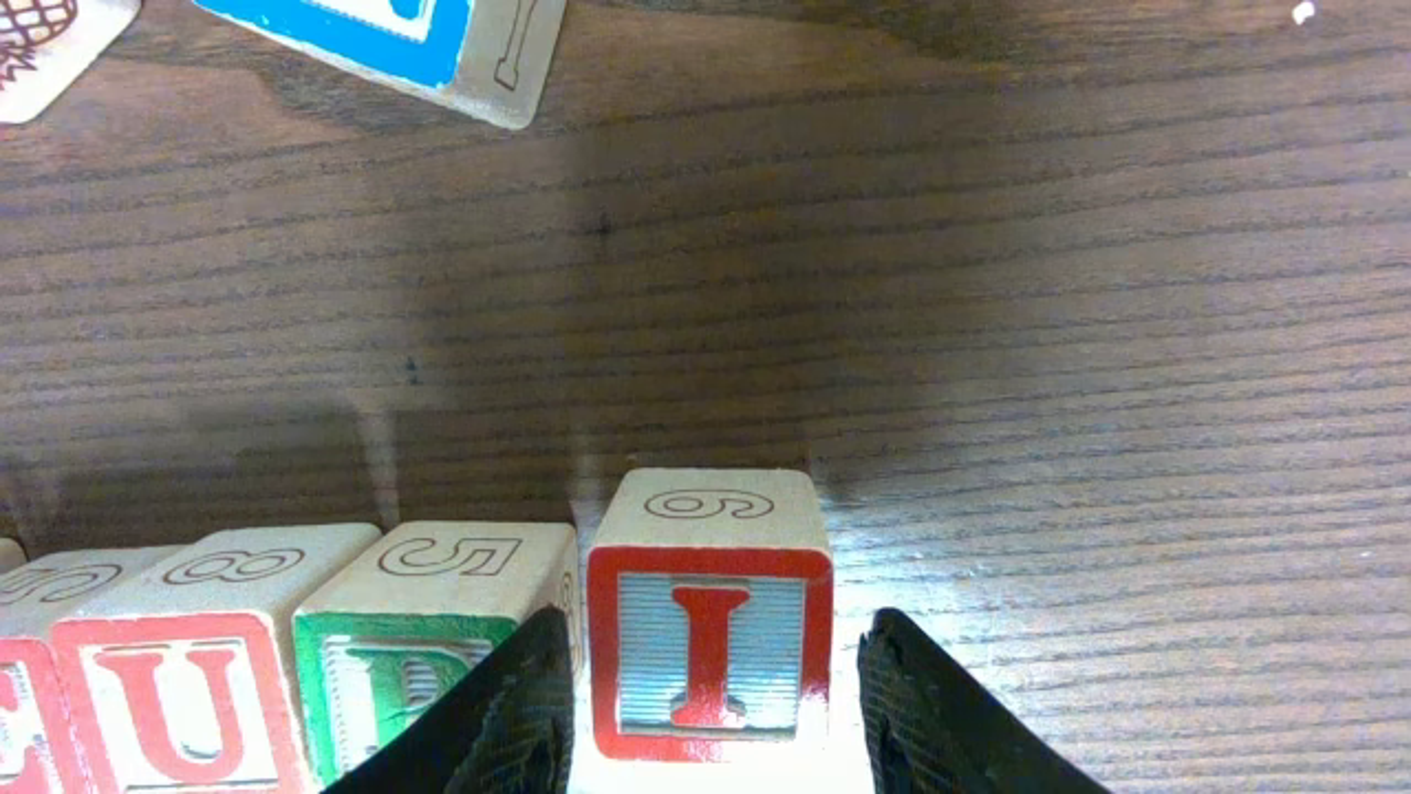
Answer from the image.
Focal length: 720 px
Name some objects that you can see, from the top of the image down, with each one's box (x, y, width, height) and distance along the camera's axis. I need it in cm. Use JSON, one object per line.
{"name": "white block", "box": [196, 0, 368, 128], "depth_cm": 8.3}
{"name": "white block", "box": [295, 523, 287, 260], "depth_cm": 9.2}

